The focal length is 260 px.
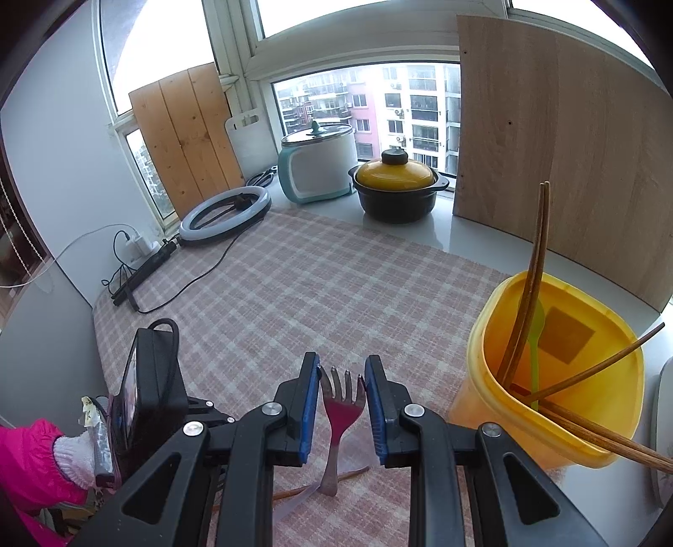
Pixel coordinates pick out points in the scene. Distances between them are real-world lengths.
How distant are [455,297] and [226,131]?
74.2cm

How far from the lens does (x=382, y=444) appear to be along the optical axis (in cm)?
6.9

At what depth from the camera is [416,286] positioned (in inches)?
13.67

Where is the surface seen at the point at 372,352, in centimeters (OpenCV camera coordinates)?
(3.8, 6.8, 28.9)

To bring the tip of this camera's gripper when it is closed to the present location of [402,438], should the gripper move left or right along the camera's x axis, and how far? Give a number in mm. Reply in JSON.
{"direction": "right", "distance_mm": 19}

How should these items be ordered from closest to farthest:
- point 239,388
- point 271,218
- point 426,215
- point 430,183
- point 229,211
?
point 239,388 < point 430,183 < point 426,215 < point 271,218 < point 229,211

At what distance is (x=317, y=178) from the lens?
518 mm

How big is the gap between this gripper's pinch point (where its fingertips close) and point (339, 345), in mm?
176

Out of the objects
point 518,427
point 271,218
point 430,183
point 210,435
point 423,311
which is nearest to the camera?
point 210,435

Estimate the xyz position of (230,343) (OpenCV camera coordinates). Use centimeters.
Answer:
(-14.9, 6.9, 32.9)

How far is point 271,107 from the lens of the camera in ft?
2.144

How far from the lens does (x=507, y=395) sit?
10.1 centimetres

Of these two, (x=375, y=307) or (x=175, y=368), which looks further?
(x=375, y=307)

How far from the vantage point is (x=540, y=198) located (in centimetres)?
12.8

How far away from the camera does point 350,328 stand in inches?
12.49

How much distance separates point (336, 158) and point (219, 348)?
43.2cm

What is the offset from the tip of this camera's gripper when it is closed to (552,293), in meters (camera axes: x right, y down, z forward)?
(0.162, -0.037, 0.019)

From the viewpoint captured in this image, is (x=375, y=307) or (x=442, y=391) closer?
(x=442, y=391)

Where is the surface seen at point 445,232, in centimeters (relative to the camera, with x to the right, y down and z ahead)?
(19.0, -10.8, 42.3)

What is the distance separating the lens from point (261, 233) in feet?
1.658

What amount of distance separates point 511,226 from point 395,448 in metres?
0.476

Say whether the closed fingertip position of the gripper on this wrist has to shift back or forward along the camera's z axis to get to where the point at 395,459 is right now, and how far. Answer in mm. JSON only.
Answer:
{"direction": "back", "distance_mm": 64}

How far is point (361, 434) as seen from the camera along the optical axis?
227mm

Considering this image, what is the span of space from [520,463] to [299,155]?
55.4 cm

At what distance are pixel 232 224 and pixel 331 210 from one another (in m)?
0.215

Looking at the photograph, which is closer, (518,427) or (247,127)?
(518,427)

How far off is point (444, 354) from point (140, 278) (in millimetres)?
624
